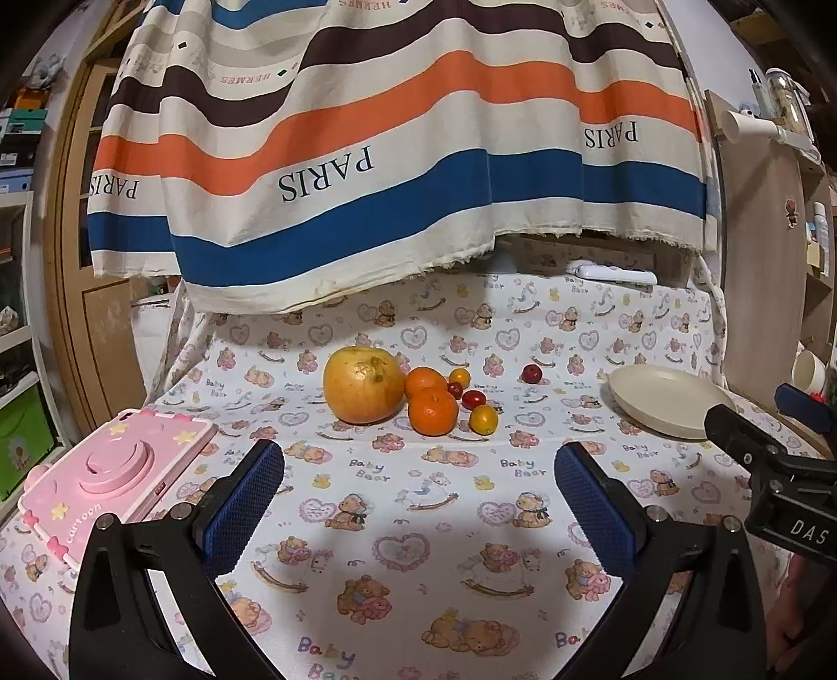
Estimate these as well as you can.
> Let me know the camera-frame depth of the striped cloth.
30.8 cm
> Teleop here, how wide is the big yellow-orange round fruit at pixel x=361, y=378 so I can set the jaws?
8.2 cm
